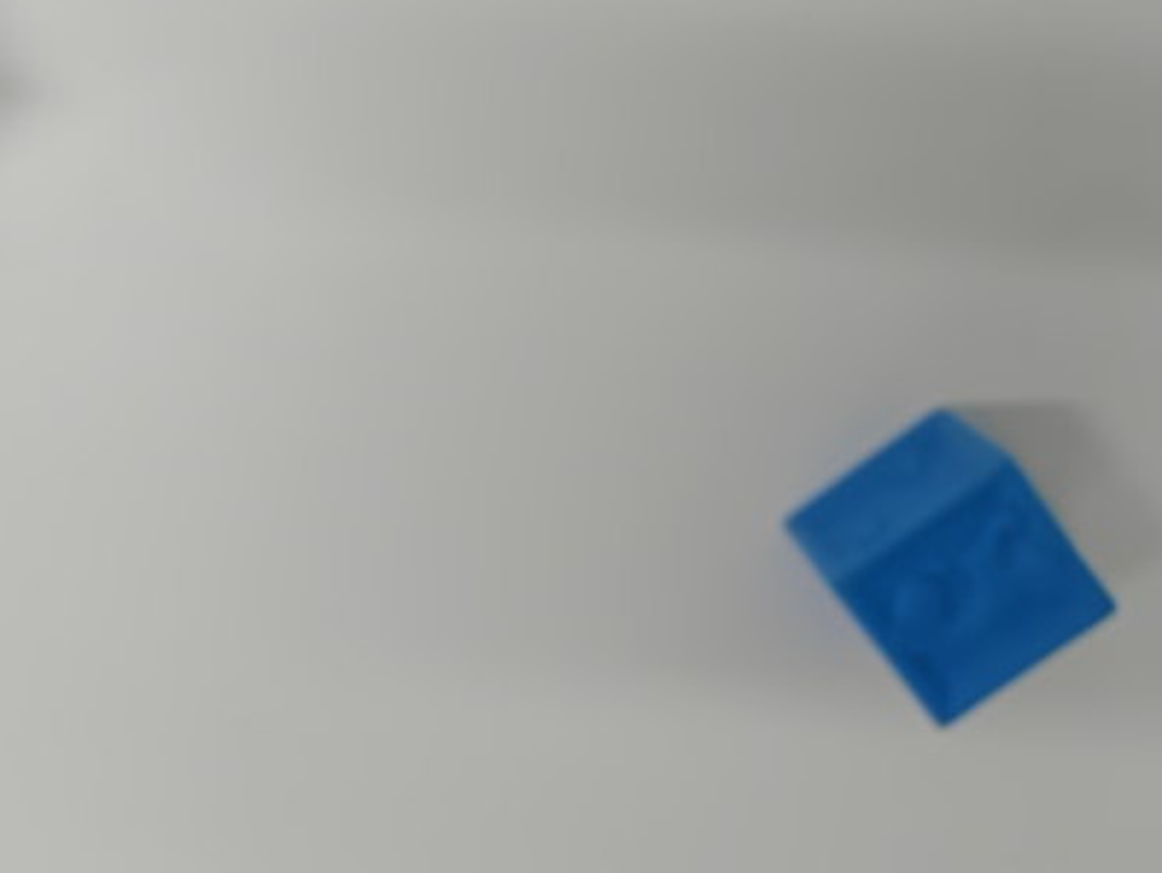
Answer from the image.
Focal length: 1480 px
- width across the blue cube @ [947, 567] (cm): 5.4
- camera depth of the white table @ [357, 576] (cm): 42.7
